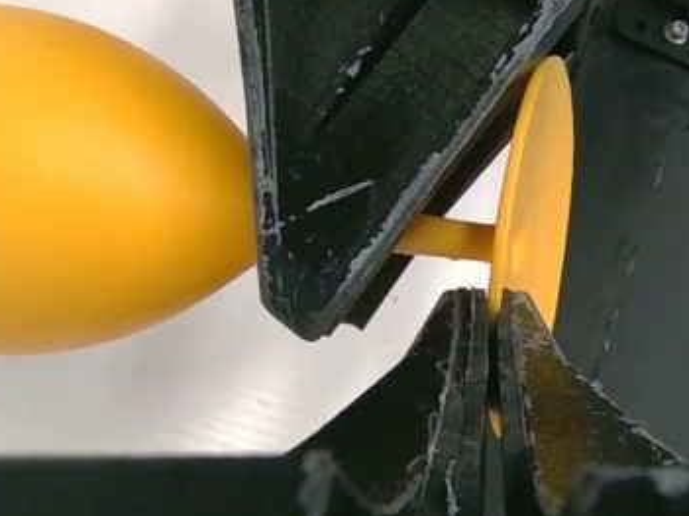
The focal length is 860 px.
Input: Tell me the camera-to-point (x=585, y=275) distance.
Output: 423 millimeters.
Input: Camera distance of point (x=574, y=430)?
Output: 83 millimeters.
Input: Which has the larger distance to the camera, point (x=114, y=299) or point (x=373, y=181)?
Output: Point (x=114, y=299).
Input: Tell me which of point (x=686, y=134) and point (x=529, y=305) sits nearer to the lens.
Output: Point (x=529, y=305).
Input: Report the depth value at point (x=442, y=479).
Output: 73 millimeters.
